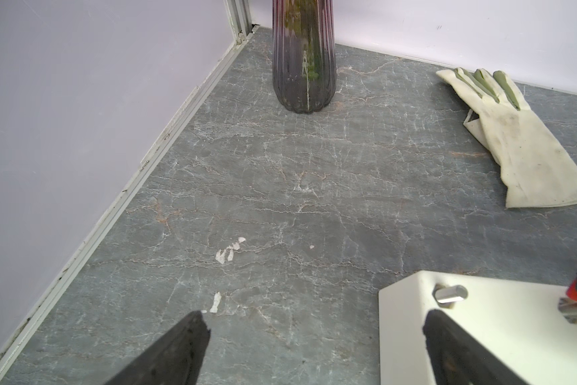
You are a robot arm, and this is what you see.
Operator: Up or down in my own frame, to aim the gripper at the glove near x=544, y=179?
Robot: Down
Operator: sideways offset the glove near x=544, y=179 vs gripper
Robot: Right: 32.1 cm
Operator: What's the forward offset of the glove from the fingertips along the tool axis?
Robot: 22.2 cm
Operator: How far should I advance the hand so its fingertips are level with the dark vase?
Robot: 30.2 cm
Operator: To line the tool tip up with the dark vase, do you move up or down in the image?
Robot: Up
